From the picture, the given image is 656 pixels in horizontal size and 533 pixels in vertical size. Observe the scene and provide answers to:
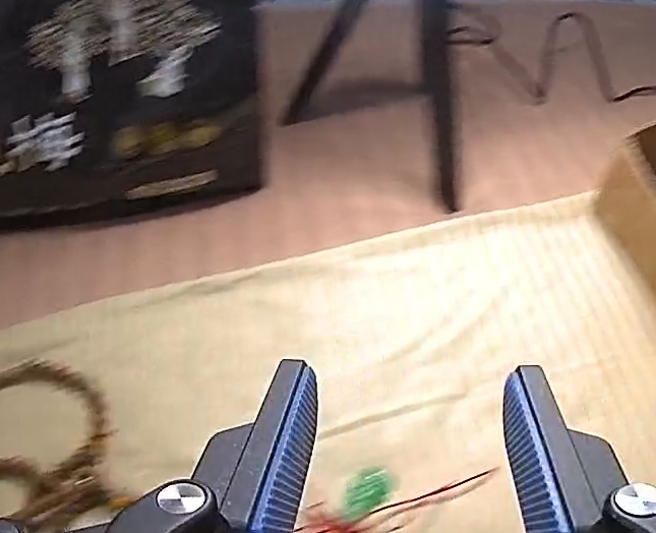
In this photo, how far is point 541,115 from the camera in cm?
43.8

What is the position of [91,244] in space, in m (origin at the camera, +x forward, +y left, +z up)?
(0.346, 0.138, 0.011)

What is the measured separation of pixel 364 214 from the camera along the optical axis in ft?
1.22

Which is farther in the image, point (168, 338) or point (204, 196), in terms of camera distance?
point (204, 196)

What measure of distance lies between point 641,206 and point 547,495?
0.917ft

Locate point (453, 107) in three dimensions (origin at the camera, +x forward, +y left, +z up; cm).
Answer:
(35.3, -7.2, 9.3)

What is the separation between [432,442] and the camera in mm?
279

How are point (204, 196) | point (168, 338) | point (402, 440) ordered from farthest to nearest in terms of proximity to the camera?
point (204, 196) → point (168, 338) → point (402, 440)

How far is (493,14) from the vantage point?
0.53m

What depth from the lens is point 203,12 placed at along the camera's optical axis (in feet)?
1.00

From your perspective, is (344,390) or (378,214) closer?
(344,390)

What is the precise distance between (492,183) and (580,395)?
0.514ft

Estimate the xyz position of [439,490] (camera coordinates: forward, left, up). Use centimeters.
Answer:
(26.2, -4.7, -10.0)

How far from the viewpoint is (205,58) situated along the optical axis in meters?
0.32

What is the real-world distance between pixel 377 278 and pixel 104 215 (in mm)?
167

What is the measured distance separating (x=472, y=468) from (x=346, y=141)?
0.757ft

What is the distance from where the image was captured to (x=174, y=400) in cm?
28.8

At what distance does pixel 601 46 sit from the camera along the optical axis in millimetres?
505

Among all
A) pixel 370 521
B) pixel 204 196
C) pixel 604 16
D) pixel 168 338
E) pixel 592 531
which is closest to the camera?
pixel 592 531

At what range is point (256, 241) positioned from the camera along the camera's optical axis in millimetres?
354

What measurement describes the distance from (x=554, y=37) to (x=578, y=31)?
33 mm

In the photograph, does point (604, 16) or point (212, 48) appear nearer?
point (212, 48)

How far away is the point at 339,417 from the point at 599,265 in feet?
0.59
